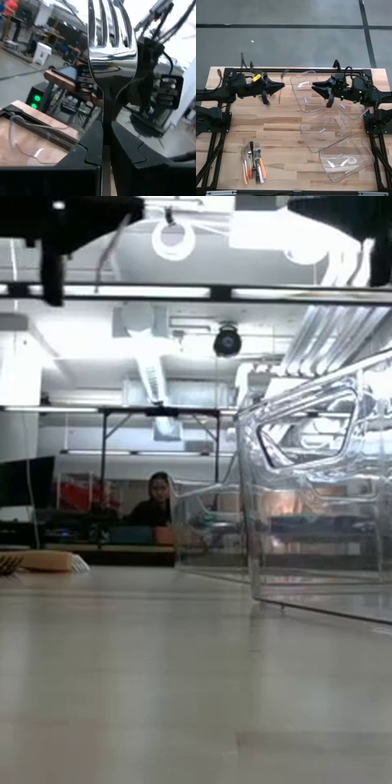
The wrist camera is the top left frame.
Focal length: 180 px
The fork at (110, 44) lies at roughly 0.11 m from the camera.
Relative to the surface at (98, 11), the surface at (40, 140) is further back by 0.51 m.
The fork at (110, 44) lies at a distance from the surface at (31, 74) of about 4.48 m.
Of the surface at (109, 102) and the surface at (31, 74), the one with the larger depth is the surface at (31, 74).
